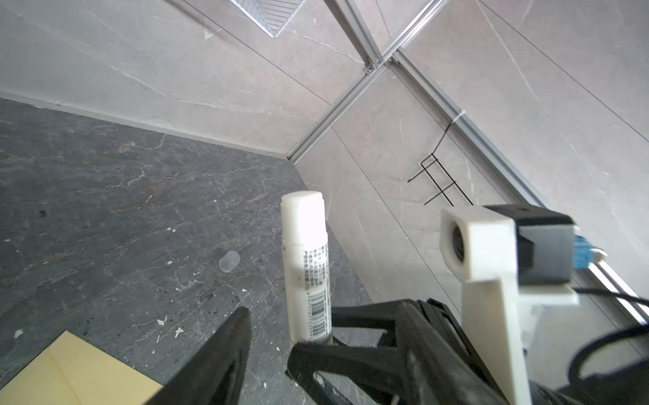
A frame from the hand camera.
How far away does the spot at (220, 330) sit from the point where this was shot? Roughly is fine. Approximately 81 millimetres.
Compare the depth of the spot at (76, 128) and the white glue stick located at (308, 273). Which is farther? The spot at (76, 128).
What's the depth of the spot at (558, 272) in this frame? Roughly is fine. Approximately 97 millimetres.
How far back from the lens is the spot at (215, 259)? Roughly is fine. Approximately 384 millimetres.
